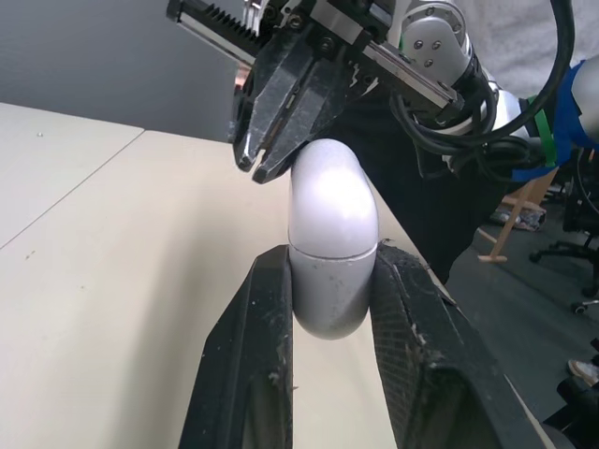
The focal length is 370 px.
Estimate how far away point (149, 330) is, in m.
0.240
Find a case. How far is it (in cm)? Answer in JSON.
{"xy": [331, 225], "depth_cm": 7.7}
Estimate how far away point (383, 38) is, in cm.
12.9
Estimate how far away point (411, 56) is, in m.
0.232
